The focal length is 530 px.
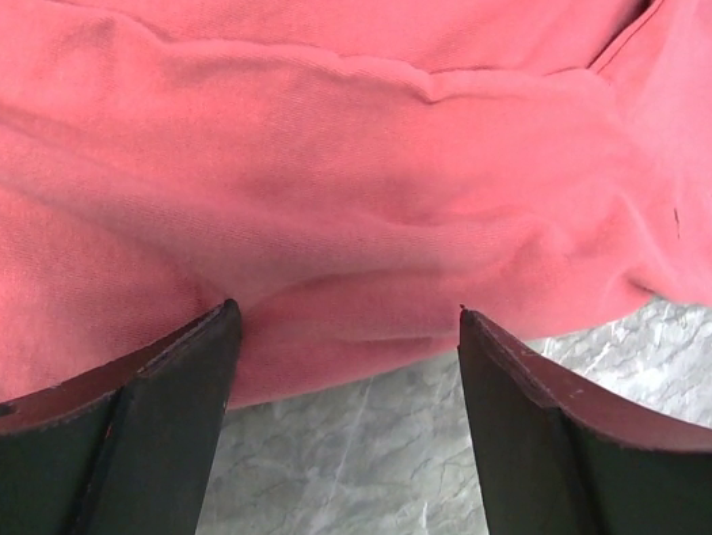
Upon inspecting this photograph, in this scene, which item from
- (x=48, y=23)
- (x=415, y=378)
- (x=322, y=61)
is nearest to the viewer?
(x=48, y=23)

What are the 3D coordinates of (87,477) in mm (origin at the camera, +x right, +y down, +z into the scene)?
(-38, 29, 75)

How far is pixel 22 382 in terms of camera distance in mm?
131

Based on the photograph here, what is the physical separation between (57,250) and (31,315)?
0.017 meters

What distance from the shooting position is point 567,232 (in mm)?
197

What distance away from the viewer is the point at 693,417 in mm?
274

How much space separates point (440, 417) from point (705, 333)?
170mm

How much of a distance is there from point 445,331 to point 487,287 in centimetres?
2.2

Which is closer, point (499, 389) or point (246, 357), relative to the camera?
point (499, 389)

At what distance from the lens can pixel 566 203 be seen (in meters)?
0.197

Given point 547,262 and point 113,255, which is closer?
point 113,255

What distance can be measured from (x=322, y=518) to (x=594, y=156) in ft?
0.535

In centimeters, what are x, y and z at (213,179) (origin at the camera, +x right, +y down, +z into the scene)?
(-3.9, -2.4, 14.6)

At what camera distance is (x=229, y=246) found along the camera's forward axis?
0.478 ft

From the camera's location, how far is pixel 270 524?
0.169 meters

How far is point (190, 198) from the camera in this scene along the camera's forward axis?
142mm

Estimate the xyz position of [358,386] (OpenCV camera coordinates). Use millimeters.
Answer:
(1, 39, 177)

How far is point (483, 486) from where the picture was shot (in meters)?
0.119

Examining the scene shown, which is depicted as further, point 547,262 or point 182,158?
point 547,262

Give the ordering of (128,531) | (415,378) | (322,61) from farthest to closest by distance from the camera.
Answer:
(415,378) → (322,61) → (128,531)

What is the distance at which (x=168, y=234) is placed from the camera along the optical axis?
14.1 cm

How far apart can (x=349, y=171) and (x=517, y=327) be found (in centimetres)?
8.5

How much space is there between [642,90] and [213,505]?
0.212m
